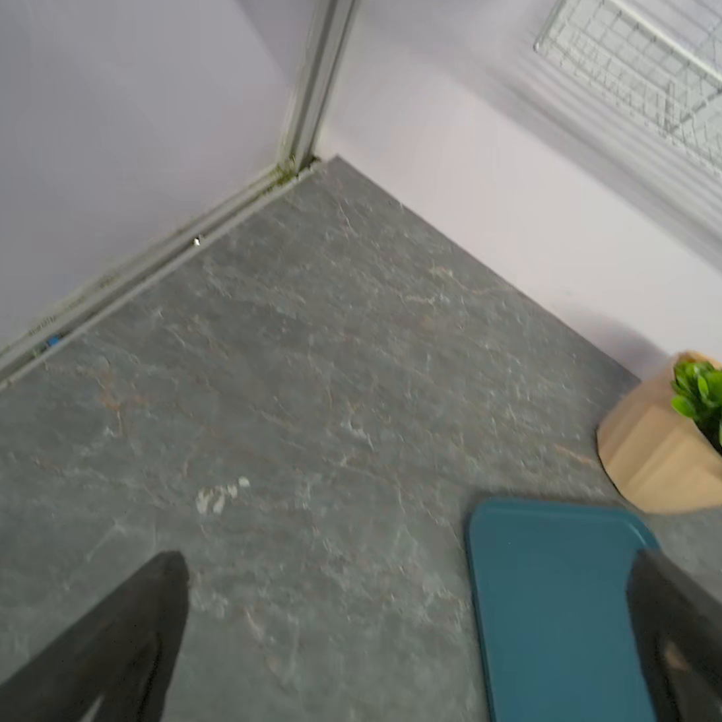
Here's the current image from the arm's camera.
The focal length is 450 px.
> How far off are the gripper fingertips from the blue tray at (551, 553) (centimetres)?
34.9
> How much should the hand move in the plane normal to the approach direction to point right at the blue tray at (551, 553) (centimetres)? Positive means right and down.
[13.6, 25.2]
